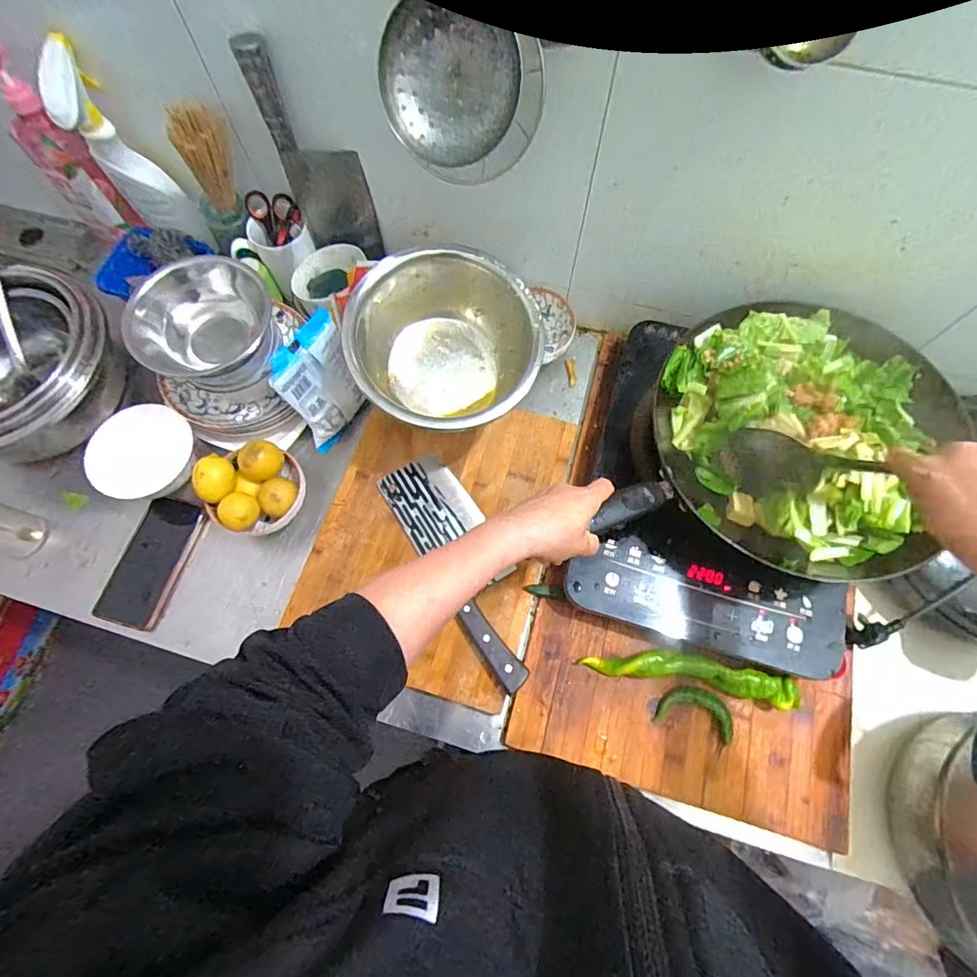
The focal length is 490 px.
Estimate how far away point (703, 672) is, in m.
0.53
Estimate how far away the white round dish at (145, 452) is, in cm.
61.1
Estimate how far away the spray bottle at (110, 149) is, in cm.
64.9
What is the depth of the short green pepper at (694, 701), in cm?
53.8
